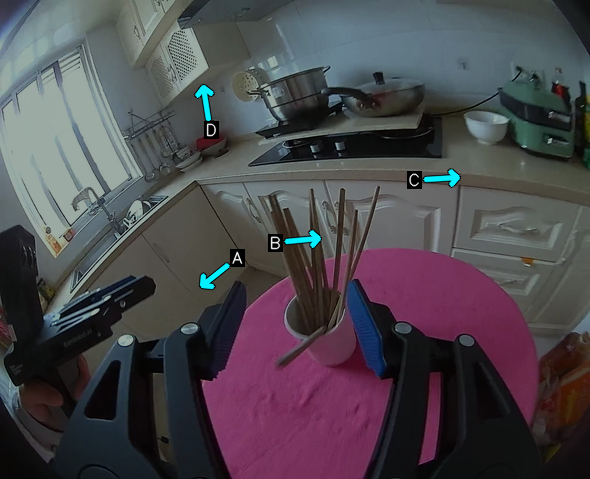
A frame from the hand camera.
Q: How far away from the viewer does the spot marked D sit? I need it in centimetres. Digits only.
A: 139.6
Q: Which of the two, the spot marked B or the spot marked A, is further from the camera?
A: spot marked A
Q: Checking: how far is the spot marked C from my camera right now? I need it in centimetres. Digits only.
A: 43.6
